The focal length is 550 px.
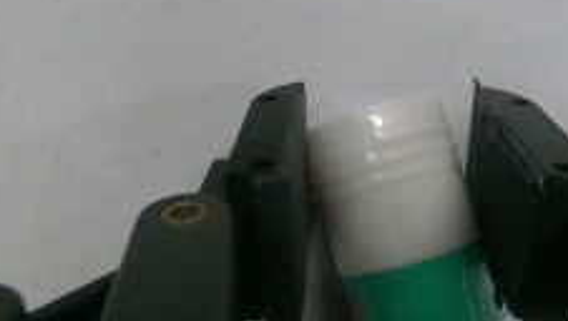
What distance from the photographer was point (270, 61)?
0.110 metres

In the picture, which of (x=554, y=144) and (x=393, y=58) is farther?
(x=393, y=58)

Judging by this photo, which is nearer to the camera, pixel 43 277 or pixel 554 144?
pixel 554 144

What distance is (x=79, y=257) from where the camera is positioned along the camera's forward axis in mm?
104

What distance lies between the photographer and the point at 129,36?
0.361 feet

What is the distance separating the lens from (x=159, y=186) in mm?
106

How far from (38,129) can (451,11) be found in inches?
3.30

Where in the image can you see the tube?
(410,269)

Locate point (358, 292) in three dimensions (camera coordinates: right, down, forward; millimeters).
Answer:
(11, 20, 80)

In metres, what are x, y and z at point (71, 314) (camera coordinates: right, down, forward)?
(-0.025, 0.019, 0.068)

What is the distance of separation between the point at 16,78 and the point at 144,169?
0.029 meters

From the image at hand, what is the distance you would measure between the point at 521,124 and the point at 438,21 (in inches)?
1.60

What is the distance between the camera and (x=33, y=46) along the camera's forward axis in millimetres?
109

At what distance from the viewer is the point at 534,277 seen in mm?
69

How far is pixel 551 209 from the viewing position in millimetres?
65

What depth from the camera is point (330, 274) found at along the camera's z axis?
104 millimetres
